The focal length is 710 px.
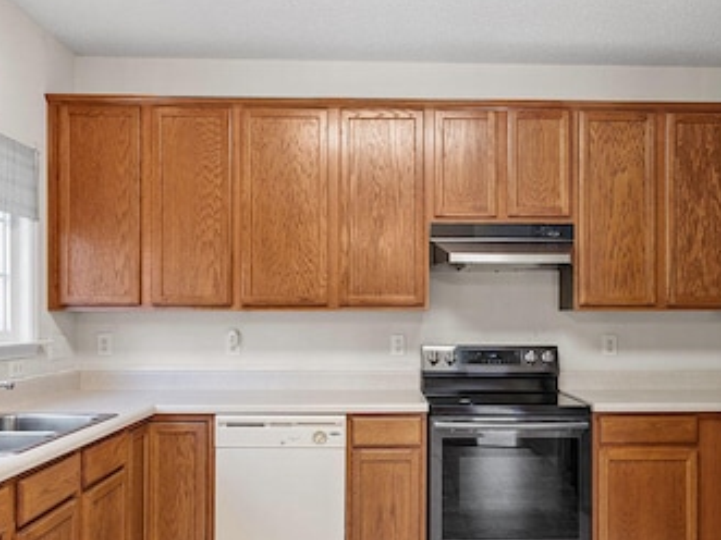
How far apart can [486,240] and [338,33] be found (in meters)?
1.19

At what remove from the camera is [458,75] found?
374 centimetres

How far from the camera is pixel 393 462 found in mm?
3210

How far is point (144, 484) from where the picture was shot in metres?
3.21

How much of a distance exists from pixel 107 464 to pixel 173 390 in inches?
40.0

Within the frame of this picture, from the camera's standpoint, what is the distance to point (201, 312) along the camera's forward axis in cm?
383

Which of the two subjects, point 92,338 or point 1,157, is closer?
point 1,157

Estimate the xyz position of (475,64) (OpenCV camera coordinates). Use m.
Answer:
(0.61, -1.06, 3.73)

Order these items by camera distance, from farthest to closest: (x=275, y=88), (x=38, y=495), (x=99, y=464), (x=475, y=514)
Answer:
(x=275, y=88) → (x=475, y=514) → (x=99, y=464) → (x=38, y=495)

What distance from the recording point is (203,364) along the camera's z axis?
12.5 ft

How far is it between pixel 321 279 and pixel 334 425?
73cm

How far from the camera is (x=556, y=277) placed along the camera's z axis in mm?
3800

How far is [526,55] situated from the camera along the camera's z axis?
359 cm

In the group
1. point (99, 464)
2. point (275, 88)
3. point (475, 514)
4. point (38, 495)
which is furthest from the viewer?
point (275, 88)

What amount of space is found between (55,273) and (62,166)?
1.71ft

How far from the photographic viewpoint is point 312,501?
126 inches

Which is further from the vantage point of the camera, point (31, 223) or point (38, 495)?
point (31, 223)

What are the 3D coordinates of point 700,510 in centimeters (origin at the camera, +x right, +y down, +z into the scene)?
(160, 113, 317)

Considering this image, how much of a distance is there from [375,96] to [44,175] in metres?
1.66

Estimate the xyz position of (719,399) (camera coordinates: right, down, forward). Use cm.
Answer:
(174, 63, 330)

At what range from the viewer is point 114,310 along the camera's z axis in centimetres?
363

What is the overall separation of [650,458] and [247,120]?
8.29ft

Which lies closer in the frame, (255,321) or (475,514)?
(475,514)
